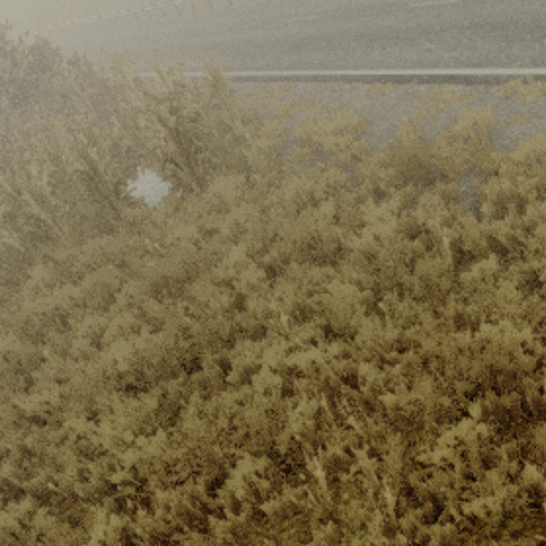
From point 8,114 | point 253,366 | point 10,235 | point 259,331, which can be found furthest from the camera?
point 8,114

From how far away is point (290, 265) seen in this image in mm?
7622

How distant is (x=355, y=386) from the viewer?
19.9 ft

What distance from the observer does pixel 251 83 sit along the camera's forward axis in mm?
17137

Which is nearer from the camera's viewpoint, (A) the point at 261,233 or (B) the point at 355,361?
(B) the point at 355,361

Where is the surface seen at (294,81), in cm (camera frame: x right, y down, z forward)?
(62, -460, 1553)

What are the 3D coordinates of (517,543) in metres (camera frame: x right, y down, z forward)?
(1.63, 1.80, 3.87)

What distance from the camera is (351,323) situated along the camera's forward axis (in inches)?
257

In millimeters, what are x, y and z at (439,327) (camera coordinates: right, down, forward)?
(1642, 542, 5935)

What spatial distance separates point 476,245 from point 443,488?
132 inches

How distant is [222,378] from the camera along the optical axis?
23.1 ft

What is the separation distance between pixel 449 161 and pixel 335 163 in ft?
8.09

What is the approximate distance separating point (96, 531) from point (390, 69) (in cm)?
1073

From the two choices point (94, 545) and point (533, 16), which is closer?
point (94, 545)

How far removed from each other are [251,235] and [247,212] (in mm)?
726

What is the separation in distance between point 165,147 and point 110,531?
7.35 meters

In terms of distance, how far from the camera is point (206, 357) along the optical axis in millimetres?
7250

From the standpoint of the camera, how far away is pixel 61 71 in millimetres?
20283

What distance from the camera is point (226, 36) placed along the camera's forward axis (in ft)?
76.5

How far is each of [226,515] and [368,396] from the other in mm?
1611

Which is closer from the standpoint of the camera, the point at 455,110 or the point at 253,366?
the point at 253,366

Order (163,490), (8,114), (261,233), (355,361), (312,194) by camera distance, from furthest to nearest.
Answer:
1. (8,114)
2. (312,194)
3. (261,233)
4. (355,361)
5. (163,490)
